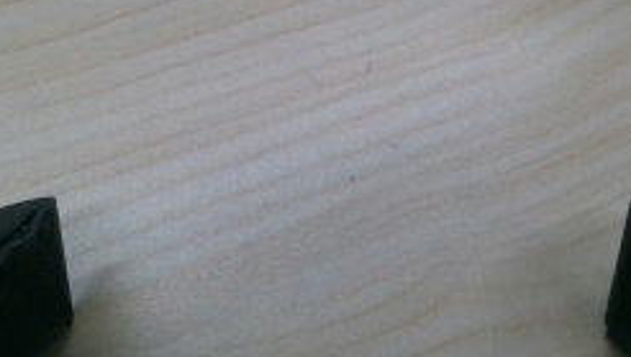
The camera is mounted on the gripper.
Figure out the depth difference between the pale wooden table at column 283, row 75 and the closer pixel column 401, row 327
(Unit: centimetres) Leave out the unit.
2.4
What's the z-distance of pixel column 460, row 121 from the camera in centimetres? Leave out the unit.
11.6
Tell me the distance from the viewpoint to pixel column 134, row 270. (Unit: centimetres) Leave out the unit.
9.9
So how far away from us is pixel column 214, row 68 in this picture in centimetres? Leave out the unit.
12.0
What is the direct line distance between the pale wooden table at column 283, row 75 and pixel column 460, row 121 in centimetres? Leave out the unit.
3.8
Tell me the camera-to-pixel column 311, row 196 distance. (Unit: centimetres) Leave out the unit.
10.7
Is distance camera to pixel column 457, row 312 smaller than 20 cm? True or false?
True.
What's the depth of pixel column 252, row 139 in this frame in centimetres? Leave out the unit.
11.2
